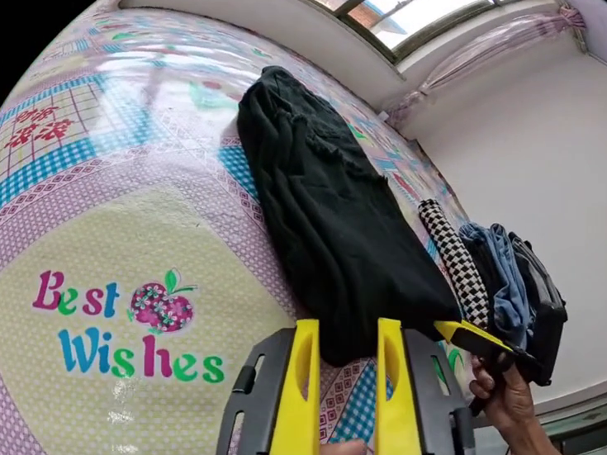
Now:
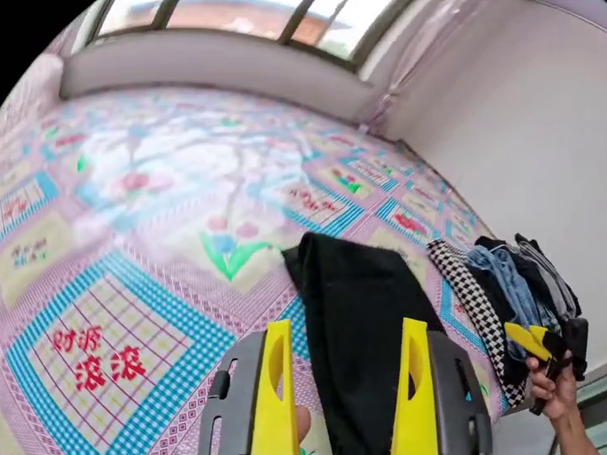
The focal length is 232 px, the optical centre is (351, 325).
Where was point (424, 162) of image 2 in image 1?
[432, 164]
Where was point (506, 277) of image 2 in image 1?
[500, 248]
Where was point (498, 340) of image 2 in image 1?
[482, 310]
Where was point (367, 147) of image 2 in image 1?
[381, 127]
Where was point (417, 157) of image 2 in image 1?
[426, 158]
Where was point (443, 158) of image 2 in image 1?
[452, 166]
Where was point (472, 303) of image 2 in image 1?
[459, 266]
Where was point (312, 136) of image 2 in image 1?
[334, 97]
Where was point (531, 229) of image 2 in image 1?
hidden
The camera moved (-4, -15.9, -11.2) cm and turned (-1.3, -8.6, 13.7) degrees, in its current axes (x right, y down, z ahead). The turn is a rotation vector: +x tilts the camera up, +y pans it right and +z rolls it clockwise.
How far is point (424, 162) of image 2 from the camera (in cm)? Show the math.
Same point in image 1: (432, 164)
Lens distortion: too large to triangulate
Depth by eye ≈ 150.7 cm
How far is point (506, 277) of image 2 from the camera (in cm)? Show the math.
Same point in image 1: (500, 248)
Lens distortion: too large to triangulate
Depth by eye ≈ 53.9 cm
